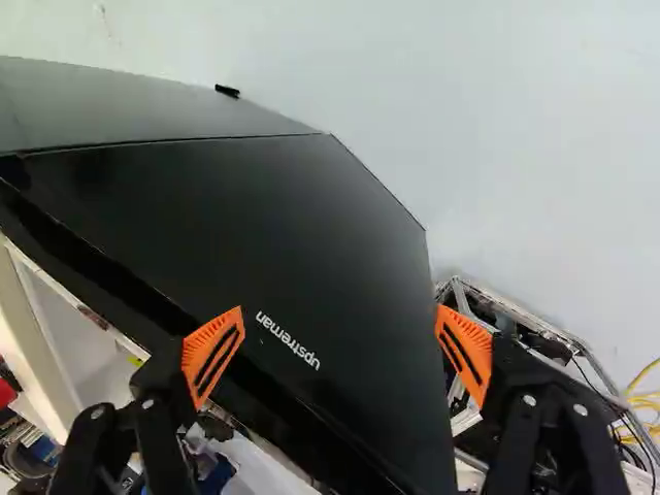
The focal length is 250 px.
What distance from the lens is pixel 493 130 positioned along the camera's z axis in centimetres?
70.1

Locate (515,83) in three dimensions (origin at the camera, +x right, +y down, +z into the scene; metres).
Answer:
(0.465, -0.466, 0.644)

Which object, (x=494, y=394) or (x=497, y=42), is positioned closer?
(x=494, y=394)

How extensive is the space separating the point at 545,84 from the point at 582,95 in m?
0.100

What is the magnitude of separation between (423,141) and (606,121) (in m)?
0.470

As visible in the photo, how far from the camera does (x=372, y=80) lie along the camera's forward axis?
2.369 feet

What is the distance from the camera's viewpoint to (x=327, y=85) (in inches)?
29.80

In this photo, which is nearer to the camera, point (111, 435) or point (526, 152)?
point (111, 435)

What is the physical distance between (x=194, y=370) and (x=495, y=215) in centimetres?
91.0

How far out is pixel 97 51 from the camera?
34.98 inches

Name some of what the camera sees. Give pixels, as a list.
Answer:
- door (308,222)

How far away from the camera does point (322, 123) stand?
811mm

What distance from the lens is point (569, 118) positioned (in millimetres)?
645

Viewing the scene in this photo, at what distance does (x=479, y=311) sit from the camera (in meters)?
0.836

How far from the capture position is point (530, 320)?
84.8 centimetres

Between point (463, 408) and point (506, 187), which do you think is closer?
point (463, 408)

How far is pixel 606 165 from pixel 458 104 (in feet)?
1.470

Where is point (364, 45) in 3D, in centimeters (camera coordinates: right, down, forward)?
(6.8, -59.9, 68.9)
